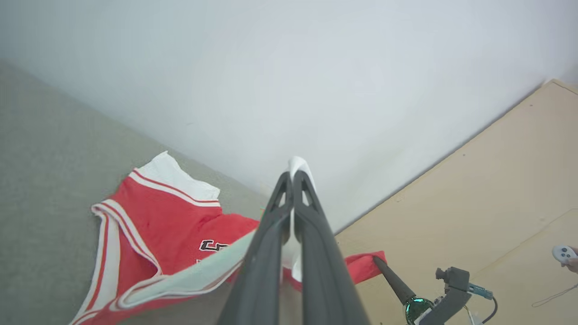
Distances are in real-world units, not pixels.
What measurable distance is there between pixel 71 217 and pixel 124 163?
6.40 inches

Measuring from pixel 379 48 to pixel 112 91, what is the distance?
0.770m

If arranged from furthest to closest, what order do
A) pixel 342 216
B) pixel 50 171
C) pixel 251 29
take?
pixel 342 216
pixel 251 29
pixel 50 171

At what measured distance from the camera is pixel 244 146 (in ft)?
2.334

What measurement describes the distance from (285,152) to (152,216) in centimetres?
52.5

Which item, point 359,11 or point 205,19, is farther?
point 359,11

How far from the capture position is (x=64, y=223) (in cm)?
23.5

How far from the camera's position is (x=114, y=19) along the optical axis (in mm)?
395

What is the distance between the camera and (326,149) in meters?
0.902

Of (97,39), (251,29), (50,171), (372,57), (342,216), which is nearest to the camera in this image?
(50,171)

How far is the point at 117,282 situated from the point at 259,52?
1.832 ft

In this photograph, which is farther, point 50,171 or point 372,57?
point 372,57

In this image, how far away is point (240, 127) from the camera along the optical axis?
665 millimetres

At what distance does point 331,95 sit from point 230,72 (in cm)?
35.6

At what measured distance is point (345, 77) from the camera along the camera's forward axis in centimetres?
73.0

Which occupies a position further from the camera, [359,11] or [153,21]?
[359,11]

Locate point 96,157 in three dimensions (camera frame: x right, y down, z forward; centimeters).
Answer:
(-31.8, -2.5, 34.6)

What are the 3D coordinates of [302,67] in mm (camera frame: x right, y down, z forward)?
(38, -311, 639)

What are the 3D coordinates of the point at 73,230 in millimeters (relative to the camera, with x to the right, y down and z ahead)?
(-250, 67, 238)

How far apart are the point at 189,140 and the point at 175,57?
21.6cm

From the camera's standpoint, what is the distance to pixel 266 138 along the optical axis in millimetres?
735

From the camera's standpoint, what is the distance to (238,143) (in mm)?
695

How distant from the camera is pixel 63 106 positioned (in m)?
0.336
